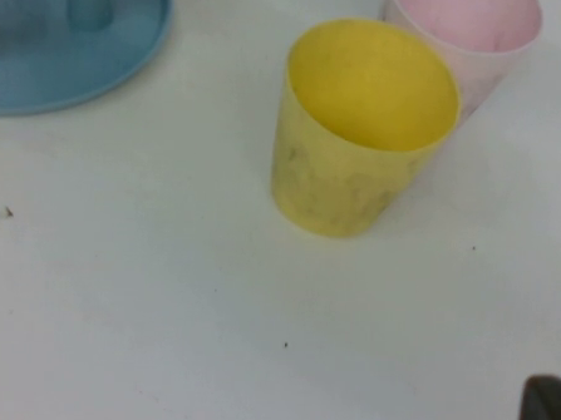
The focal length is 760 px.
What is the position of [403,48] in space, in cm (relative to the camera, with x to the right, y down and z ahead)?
(5.5, -7.2, 34.2)

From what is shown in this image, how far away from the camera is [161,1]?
1.420 ft

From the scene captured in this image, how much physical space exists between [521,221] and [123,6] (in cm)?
24.5

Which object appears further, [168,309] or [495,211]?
[495,211]

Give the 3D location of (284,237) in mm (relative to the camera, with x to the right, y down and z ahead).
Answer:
(2, 13, 366)

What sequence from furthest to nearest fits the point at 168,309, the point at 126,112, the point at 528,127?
the point at 528,127
the point at 126,112
the point at 168,309

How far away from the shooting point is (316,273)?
35.8 centimetres

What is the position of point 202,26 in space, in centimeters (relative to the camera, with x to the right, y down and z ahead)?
(-4.4, -10.4, 43.7)

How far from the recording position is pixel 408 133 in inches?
14.00

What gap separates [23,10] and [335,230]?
20.5 centimetres

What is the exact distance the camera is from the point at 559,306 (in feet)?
1.24

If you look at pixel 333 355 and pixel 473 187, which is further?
pixel 473 187

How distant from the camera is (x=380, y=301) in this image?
35.7 cm

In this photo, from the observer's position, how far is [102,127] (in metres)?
0.38

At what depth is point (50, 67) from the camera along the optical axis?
1.278 feet

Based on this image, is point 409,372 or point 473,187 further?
point 473,187

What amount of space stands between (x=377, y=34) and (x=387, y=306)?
0.409 feet

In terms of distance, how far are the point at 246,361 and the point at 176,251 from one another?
6.1 centimetres

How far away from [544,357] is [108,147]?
0.758 ft

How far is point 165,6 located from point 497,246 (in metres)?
0.22

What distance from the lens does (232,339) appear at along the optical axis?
330mm

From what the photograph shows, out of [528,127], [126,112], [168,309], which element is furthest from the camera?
[528,127]

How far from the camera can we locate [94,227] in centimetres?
34.6
